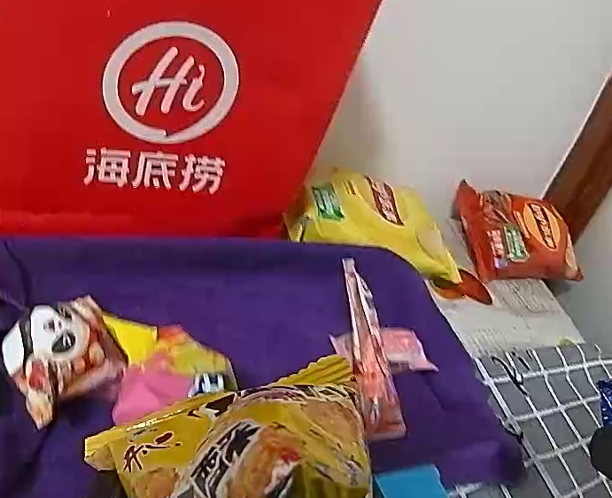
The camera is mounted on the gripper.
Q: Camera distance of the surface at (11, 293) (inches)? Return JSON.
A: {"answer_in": 12.2}
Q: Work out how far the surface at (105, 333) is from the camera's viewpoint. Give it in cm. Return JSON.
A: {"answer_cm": 27.9}
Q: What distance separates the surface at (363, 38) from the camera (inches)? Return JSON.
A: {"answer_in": 13.1}
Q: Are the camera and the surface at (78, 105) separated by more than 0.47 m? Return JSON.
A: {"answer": false}
